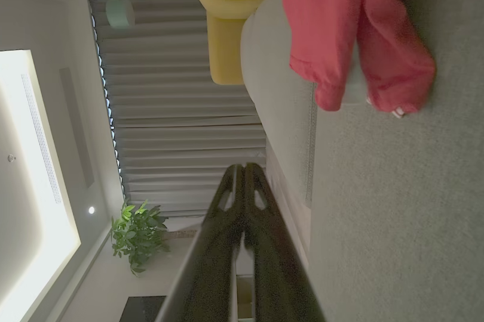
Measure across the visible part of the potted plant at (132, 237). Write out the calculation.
Physical size: about 67.5 cm
Edges: (113, 253), (160, 215)
Apparent size = sqrt((160 - 113)^2 + (253 - 215)^2) = 60 px
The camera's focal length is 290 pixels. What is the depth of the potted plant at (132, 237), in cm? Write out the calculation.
Distance from the camera = focal length * physical size / apparent size = 290 * 67.5 / 60 = 326.2 cm
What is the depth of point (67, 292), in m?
3.047
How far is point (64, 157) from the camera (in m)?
3.183
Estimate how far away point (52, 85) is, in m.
2.995
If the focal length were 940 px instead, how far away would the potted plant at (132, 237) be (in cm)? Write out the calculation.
Distance from the camera = focal length * physical size / apparent size = 940 * 67.5 / 60 = 1057.5 cm
